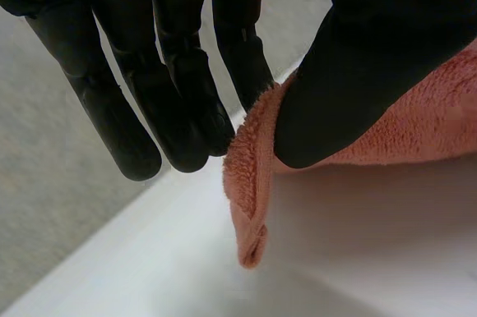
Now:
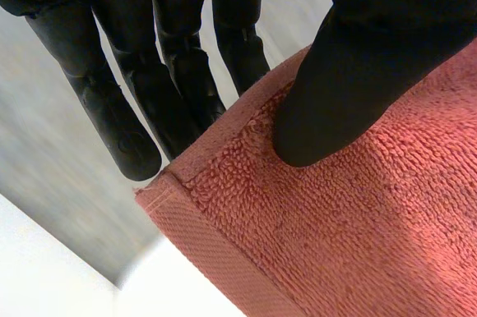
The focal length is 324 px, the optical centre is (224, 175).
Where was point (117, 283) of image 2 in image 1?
out of view
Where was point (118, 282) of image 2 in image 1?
out of view
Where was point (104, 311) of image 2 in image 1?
out of view
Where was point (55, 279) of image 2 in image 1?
out of view
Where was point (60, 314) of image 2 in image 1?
out of view
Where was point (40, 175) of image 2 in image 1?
out of view
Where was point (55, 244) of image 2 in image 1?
out of view
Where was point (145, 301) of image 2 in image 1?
out of view
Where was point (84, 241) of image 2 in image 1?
out of view
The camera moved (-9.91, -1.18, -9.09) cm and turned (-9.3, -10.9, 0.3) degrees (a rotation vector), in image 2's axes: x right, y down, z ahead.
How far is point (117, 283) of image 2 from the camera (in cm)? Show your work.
In image 1: out of view, so can't triangulate
Estimated depth: about 64.5 cm
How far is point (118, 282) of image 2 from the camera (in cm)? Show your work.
In image 1: out of view, so can't triangulate
Estimated depth: about 64.6 cm
